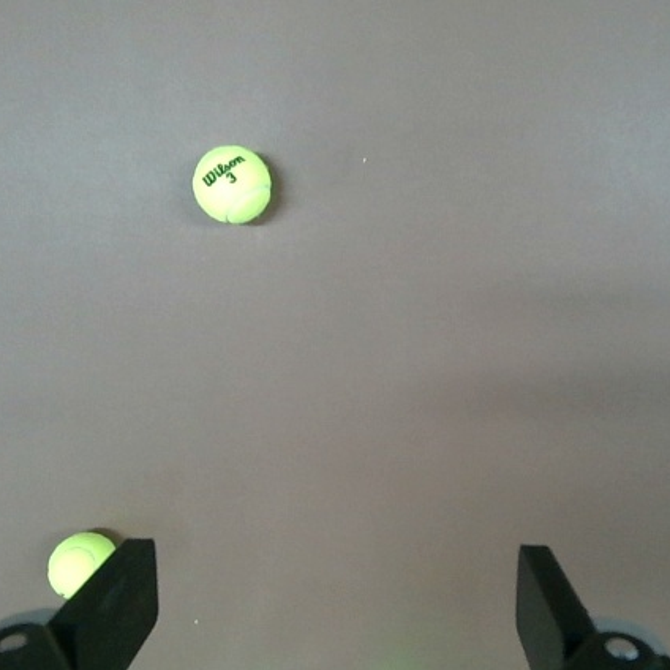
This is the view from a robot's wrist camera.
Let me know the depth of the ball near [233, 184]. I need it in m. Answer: approx. 0.528 m
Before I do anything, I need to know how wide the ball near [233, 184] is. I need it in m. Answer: approx. 0.068 m
